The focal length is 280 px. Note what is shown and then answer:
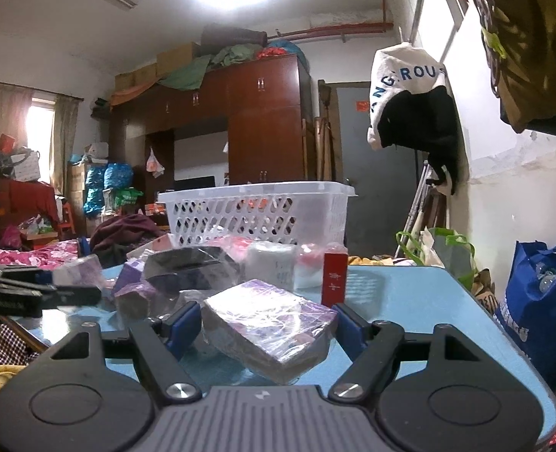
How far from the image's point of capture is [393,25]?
7.883 ft

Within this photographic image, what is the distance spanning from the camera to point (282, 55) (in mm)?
2519

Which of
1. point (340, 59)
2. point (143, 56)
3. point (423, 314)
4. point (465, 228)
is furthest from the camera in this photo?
point (143, 56)

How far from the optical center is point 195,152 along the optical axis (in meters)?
3.436

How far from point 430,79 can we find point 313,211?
4.671ft

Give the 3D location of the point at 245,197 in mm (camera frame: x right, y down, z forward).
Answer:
(-39, -35, 342)

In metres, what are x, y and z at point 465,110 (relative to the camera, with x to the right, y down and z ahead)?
(0.874, -0.545, 1.037)

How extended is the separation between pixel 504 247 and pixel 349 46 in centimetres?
298.0

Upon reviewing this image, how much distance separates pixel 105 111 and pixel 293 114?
111.00 inches

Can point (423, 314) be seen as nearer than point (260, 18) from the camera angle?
Yes

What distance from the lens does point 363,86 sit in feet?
8.989

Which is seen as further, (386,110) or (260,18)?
(260,18)

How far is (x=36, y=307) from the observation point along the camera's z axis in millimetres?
146

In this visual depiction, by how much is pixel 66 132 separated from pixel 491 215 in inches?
175.90

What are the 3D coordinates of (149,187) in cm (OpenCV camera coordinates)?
(-155.6, -47.8, 319.9)

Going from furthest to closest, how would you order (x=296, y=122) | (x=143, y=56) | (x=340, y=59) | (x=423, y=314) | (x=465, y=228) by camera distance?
1. (x=143, y=56)
2. (x=340, y=59)
3. (x=296, y=122)
4. (x=465, y=228)
5. (x=423, y=314)

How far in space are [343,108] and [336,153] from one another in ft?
1.592

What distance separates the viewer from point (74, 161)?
3.070 metres

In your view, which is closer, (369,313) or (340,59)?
(369,313)

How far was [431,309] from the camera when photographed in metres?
0.247

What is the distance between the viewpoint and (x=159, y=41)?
2.990 meters

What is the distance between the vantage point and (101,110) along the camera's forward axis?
3.335 m

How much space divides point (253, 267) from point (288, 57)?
285.8 cm
